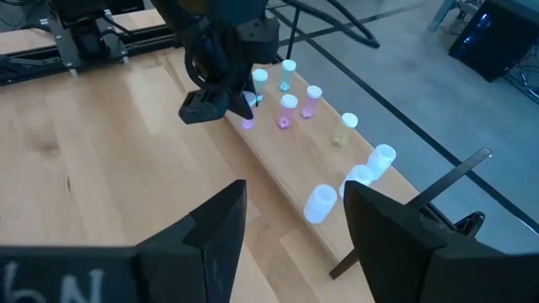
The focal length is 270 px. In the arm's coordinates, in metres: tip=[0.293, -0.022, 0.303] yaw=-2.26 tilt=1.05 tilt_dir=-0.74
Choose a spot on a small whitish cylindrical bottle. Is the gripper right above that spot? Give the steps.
Small whitish cylindrical bottle: at (322, 199)
Going straight down, the gripper lands: below the image
Error right in the image ≈ 0.076 m
Error up in the image ≈ 0.115 m
Image right, in the arm's axes = (cos(yaw), sin(yaw)) = (cos(-2.26), sin(-2.26)) = (-0.636, -0.772)
Image up, in the arm's axes = (-sin(yaw), cos(yaw)) = (0.772, -0.636)
Move = error right × image right + error up × image up = 0.076 × (-0.636, -0.772) + 0.115 × (0.772, -0.636) = (0.040, -0.132) m
Target = tip + move = (0.293, -0.022) + (0.040, -0.132) = (0.333, -0.154) m
Distance to move = √(0.040² + (-0.132)²) = 0.138 m
Lined up (within 0.02 m)? 0.138 ≥ 0.02, so no
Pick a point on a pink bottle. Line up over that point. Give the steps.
Pink bottle: at (248, 125)
Going straight down, the gripper lands: below the image
Error right in the image ≈ -0.027 m
Error up in the image ≈ 0.282 m
Image right, in the arm's axes = (cos(yaw), sin(yaw)) = (cos(-2.26), sin(-2.26)) = (-0.636, -0.772)
Image up, in the arm's axes = (-sin(yaw), cos(yaw)) = (0.772, -0.636)
Move = error right × image right + error up × image up = -0.027 × (-0.636, -0.772) + 0.282 × (0.772, -0.636) = (0.235, -0.159) m
Target = tip + move = (0.293, -0.022) + (0.235, -0.159) = (0.528, -0.181) m
Distance to move = √(0.235² + (-0.159)²) = 0.284 m
Lined up to begin with (within 0.02 m)? 0.284 ≥ 0.02, so no
